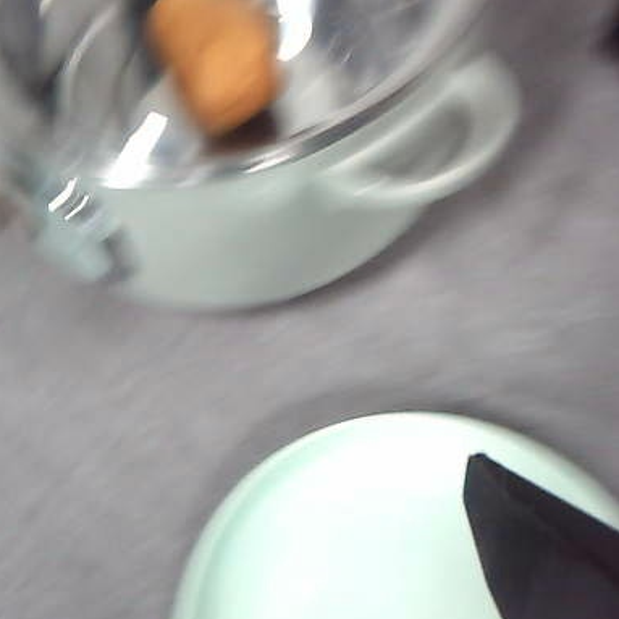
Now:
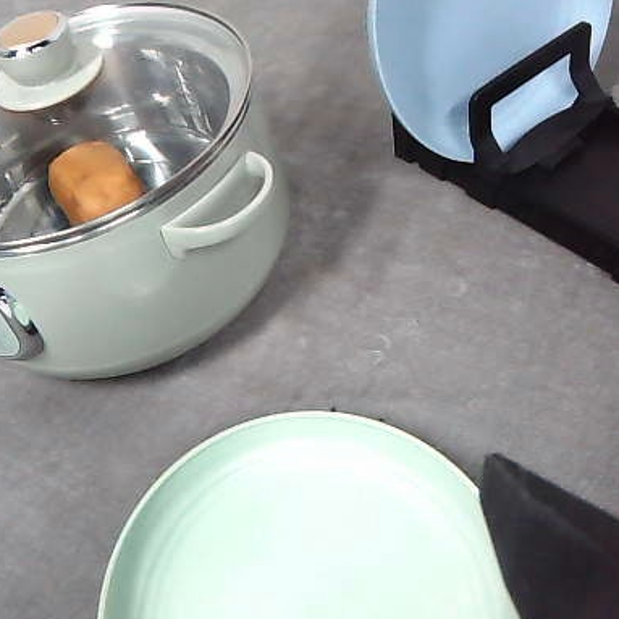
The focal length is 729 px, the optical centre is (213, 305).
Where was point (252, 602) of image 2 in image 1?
out of view
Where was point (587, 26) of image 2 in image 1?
out of view
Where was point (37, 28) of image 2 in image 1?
out of view
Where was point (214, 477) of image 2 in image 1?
[322, 472]
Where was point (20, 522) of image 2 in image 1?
[83, 465]
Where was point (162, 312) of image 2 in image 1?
[289, 263]
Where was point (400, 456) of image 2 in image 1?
hidden
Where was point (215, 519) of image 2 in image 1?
[319, 523]
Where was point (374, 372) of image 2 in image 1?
[530, 362]
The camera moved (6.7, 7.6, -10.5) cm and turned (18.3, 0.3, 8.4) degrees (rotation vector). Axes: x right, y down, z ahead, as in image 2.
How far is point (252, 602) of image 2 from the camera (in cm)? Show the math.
Match in image 1: out of view, so can't triangulate
Depth by eye ≈ 36.0 cm
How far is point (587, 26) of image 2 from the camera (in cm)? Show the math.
Match in image 1: out of view, so can't triangulate
Depth by eye ≈ 48.2 cm
